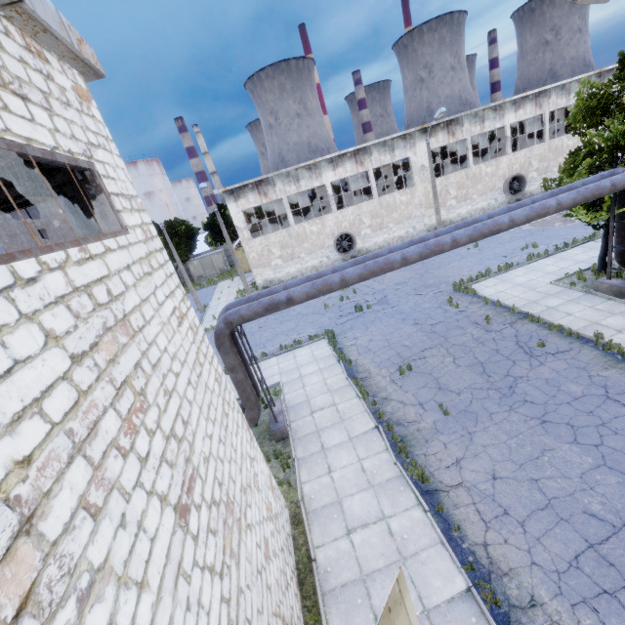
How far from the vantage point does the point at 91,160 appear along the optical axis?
4.46 m

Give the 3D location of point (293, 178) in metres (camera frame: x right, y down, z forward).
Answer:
(-1.65, -11.65, 27.11)

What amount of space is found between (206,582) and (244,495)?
233 cm

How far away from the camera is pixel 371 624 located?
6.36m

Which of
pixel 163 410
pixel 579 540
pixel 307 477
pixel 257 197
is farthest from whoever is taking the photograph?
pixel 257 197

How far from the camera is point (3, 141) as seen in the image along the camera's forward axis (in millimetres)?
2869

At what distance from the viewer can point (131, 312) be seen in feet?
13.3

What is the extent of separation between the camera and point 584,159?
45.3 feet

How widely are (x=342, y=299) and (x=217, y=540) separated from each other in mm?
19560

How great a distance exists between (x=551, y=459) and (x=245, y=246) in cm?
2538

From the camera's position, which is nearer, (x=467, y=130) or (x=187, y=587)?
(x=187, y=587)

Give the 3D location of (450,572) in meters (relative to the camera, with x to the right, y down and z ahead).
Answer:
(2.95, 5.56, 6.68)

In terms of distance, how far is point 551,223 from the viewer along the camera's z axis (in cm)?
2517

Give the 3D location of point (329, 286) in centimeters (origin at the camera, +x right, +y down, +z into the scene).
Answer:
(56, -85, 1031)

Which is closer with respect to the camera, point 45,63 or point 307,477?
point 45,63

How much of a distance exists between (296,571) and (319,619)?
3.67 ft

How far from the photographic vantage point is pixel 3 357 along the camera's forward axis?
210 cm

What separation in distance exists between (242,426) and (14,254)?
591 cm

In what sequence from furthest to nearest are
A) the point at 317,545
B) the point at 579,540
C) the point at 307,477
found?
1. the point at 307,477
2. the point at 317,545
3. the point at 579,540

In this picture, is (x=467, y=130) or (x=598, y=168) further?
(x=467, y=130)

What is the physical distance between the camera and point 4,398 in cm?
201

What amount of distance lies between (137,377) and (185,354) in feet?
5.76

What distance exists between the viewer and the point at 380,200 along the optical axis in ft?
95.7
